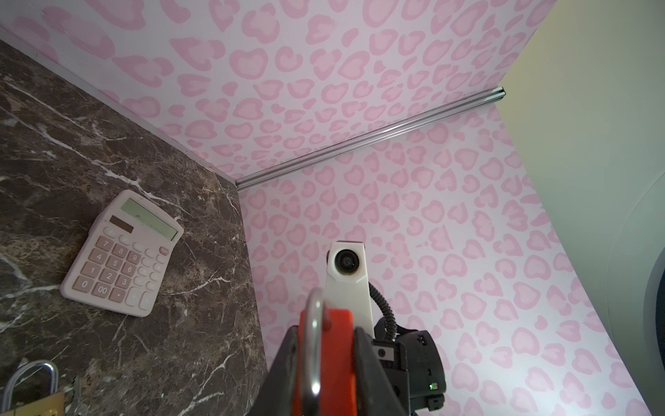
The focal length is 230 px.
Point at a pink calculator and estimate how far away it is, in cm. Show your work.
Position in the image: (114, 276)
Opposite edges: (87, 238), (162, 278)
Apparent size = sqrt((162 - 87)^2 + (278 - 238)^2) = 85 px
Real size: about 11.6 cm
Distance = focal length * real size / apparent size = 230 * 11.6 / 85 = 31.4 cm
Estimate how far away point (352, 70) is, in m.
0.543
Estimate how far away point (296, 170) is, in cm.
85.4
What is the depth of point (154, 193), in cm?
44.6
